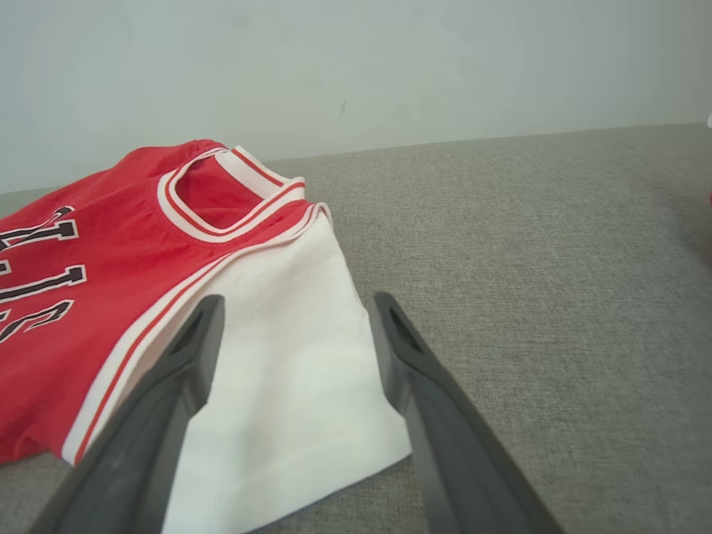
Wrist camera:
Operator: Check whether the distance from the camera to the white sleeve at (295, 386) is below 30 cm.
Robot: Yep
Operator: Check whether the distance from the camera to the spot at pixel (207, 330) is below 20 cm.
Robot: Yep
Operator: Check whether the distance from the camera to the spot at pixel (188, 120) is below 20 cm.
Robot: Nope
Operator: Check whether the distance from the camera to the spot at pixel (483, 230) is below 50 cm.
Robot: Yep
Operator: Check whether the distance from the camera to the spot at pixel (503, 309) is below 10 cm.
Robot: Nope
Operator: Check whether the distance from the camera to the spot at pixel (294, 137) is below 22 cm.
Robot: Nope
